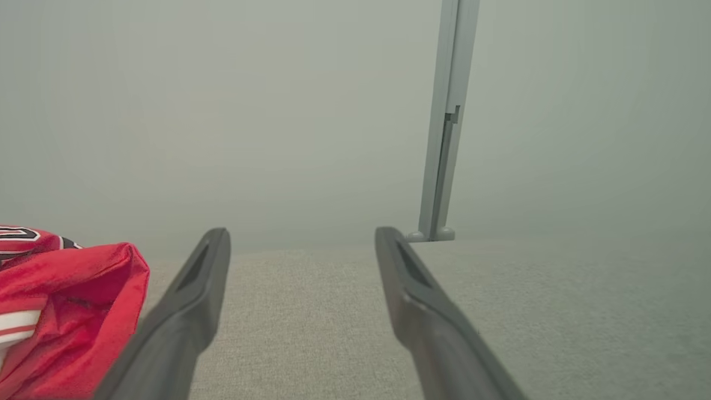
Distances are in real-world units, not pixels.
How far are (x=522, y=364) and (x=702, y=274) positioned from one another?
0.30 meters

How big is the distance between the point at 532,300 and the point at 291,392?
24.3cm

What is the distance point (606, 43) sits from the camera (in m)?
0.73

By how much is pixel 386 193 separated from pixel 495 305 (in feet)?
1.37

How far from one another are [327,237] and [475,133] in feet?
1.17

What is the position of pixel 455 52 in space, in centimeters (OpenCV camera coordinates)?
(17.7, -26.4, 69.0)

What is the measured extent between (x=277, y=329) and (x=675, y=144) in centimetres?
94.8

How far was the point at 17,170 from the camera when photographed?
0.57 m

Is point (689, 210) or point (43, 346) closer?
point (43, 346)

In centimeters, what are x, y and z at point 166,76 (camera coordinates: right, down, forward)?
(-31.3, -20.8, 58.4)

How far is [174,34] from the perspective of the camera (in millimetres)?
567

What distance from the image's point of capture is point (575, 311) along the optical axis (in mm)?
347

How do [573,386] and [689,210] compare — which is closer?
[573,386]

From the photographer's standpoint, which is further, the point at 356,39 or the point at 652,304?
the point at 356,39

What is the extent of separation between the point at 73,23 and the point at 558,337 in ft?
2.46

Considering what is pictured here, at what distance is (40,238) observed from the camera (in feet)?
0.80

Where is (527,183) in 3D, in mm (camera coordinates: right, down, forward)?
(357, -34, 813)

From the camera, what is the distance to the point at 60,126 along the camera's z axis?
56.7 cm

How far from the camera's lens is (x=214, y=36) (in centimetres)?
58.3

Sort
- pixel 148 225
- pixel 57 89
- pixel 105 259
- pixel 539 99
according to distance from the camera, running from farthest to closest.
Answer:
pixel 539 99
pixel 148 225
pixel 57 89
pixel 105 259

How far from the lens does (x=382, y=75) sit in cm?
66.7

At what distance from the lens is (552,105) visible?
2.496 feet

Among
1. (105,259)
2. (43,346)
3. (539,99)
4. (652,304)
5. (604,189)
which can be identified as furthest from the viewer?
(604,189)
